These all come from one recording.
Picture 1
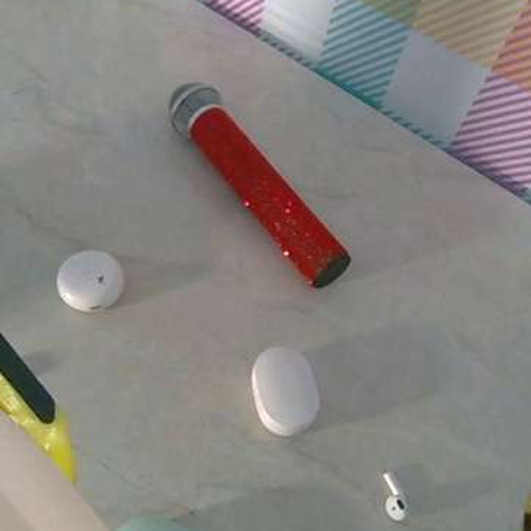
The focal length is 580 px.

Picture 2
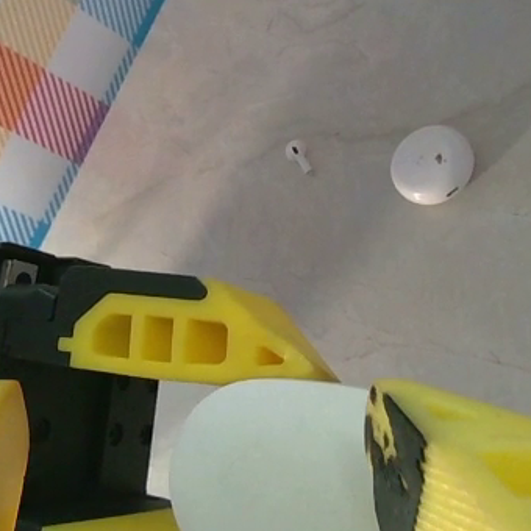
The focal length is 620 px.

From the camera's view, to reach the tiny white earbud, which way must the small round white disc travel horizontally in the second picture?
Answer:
Left
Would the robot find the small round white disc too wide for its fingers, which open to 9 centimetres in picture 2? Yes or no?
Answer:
No
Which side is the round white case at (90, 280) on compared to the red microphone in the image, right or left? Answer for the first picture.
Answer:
Left
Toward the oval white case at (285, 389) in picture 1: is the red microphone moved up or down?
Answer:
Down
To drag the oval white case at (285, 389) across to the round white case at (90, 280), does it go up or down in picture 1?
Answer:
Up
